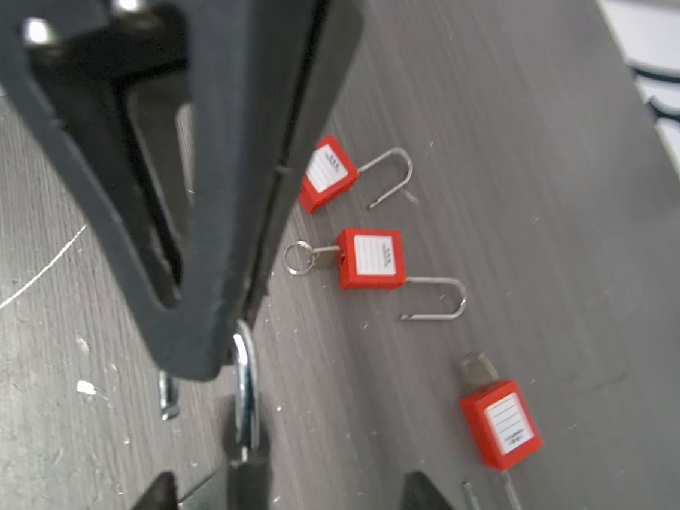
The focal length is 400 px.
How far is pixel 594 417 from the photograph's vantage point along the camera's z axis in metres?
0.349

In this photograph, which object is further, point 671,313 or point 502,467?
point 671,313

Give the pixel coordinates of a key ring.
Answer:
(300, 257)

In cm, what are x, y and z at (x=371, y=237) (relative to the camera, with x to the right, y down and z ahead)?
(2.1, -1.2, 29.9)

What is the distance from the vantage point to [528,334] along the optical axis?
0.350 meters

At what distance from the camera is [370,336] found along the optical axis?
11.80 inches

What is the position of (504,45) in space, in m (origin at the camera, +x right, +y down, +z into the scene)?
(0.169, -0.206, 0.450)

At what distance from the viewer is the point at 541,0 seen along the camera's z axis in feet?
1.618

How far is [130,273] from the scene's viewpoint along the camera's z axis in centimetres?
7.8

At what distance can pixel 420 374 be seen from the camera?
0.305m

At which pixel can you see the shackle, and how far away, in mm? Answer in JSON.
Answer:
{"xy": [246, 390], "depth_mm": 81}

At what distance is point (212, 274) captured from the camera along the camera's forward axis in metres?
0.071

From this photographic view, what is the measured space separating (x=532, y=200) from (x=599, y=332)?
0.397 feet

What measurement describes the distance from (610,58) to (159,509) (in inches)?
23.73

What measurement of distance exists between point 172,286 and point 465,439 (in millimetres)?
281

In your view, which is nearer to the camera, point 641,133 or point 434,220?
point 434,220

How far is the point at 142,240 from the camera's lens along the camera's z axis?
7.9 cm

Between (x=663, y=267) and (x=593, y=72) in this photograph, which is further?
(x=593, y=72)
